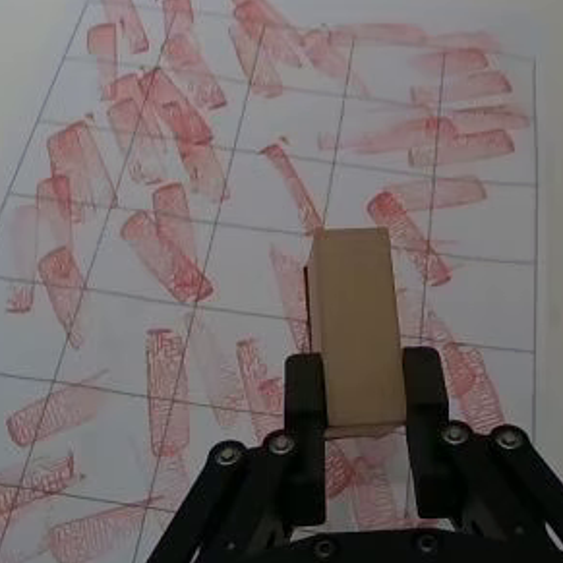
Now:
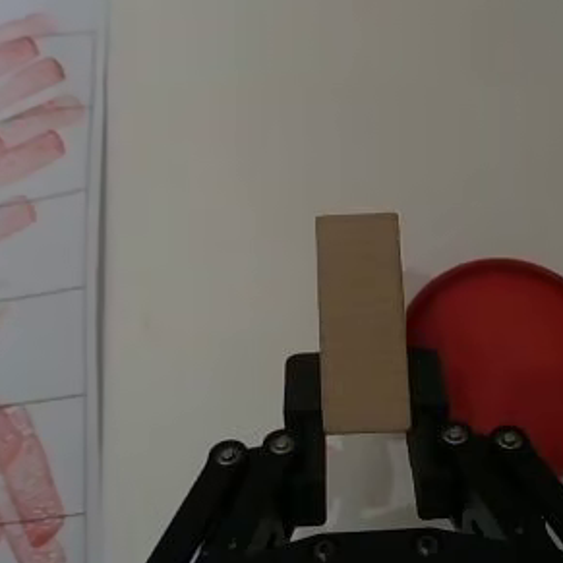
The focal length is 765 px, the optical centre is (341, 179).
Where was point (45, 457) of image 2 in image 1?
[494, 398]
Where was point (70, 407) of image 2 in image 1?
[520, 359]
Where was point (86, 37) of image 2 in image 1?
[529, 62]
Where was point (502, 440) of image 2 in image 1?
on the gripper
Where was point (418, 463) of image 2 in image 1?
on the gripper
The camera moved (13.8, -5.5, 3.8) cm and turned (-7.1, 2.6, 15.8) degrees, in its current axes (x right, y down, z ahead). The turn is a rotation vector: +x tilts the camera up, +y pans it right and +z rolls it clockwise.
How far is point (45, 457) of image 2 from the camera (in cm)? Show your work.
In image 1: (494, 398)
Lens distortion: small
Without the rotation = (494, 398) rotated by (7.1, -2.6, -15.8) degrees = (495, 255)
Parallax in x = 495 - 45 = 450 px
Pixels from centre = 495 - 341 = 154 px
Depth = (focal length · move right - pixels from centre · move ahead) / parallax = (765 · 13.8 - 154 · 3.8) / 450 = (10557 - 585.2) / 450 = 9971.8 / 450 = 22.2 cm
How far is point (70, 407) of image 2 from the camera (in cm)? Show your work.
In image 1: (520, 359)
Lens distortion: small
Without the rotation = (520, 359) rotated by (7.1, -2.6, -15.8) degrees = (510, 212)
Parallax in x = 510 - 70 = 440 px
Pixels from centre = 510 - 341 = 169 px
Depth = (focal length · move right - pixels from centre · move ahead) / parallax = (765 · 13.8 - 169 · 3.8) / 440 = (10557 - 642.2) / 440 = 9914.8 / 440 = 22.5 cm
